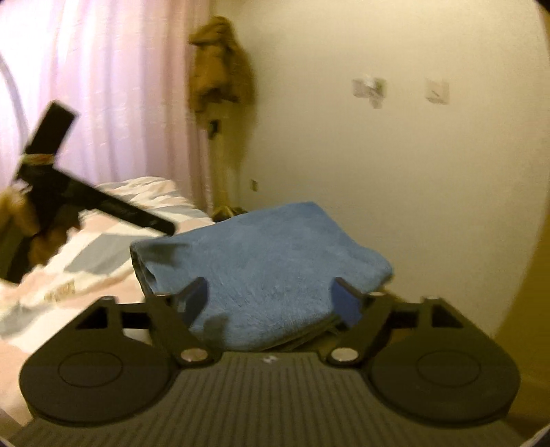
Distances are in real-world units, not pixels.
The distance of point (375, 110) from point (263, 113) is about 92 centimeters.
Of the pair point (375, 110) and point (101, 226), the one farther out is point (375, 110).
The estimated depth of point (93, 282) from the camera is 39 centimeters.
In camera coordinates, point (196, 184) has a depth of 202 centimeters.
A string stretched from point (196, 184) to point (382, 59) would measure 163 centimeters.
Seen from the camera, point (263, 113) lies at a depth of 173 centimeters.
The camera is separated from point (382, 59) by 90 centimeters.
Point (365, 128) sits 110 centimeters from the camera.
